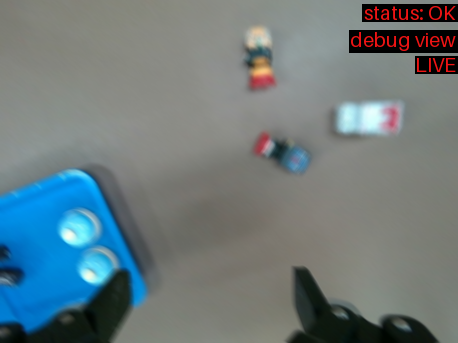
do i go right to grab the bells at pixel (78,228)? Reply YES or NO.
NO
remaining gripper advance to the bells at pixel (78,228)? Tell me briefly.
About 11.4 inches along the axis.
